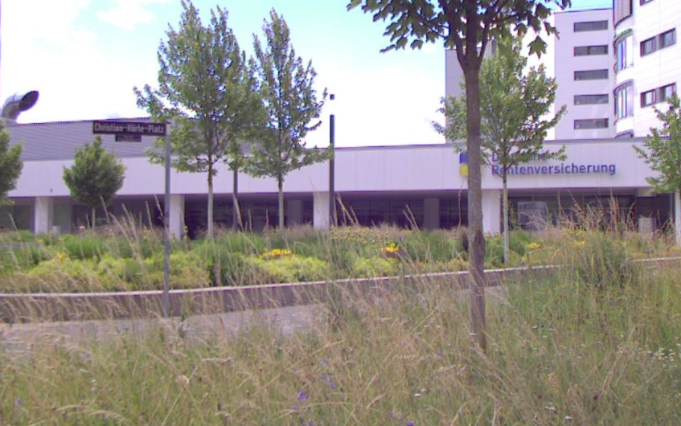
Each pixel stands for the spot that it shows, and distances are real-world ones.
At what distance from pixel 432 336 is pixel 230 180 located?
41.6 m

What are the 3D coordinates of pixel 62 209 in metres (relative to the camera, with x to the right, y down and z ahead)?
(-19.75, -0.23, 56.35)

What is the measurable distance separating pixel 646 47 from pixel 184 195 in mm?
31470

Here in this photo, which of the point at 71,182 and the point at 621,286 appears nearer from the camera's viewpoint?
the point at 621,286

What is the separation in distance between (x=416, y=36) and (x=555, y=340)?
2.80 m

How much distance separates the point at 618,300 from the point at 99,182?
1440 inches

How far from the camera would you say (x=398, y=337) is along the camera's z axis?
684cm

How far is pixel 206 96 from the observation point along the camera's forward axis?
19863mm

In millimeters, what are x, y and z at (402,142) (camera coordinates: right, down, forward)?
(3429, -3748, 44412)

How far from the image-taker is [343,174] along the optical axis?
4540 centimetres

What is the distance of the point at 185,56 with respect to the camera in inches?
787

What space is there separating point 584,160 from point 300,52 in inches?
920

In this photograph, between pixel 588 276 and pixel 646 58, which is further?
pixel 646 58

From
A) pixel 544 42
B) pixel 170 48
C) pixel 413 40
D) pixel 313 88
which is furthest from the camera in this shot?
pixel 313 88

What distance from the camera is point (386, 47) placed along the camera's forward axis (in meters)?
6.30

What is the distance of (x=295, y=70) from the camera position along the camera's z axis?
22509 millimetres

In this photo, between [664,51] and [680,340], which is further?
[664,51]

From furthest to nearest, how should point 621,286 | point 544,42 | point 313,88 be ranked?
1. point 313,88
2. point 621,286
3. point 544,42

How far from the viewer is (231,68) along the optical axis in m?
19.6

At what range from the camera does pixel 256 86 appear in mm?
22966

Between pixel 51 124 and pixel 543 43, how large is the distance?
61400 millimetres

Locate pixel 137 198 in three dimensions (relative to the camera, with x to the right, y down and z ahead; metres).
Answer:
(-14.38, -1.02, 56.09)

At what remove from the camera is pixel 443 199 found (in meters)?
56.5
